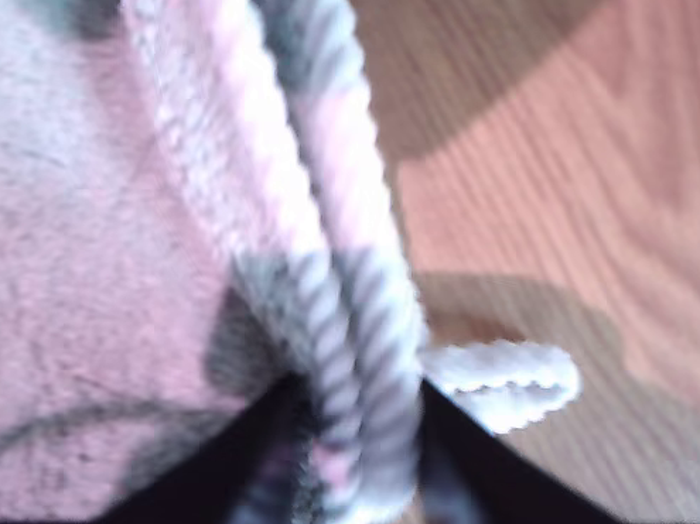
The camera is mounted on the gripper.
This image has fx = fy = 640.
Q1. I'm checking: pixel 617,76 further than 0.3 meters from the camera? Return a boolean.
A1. False

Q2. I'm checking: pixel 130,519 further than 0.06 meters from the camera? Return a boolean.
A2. True

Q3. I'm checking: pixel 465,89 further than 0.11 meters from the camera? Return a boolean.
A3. True

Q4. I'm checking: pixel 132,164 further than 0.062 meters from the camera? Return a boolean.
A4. True

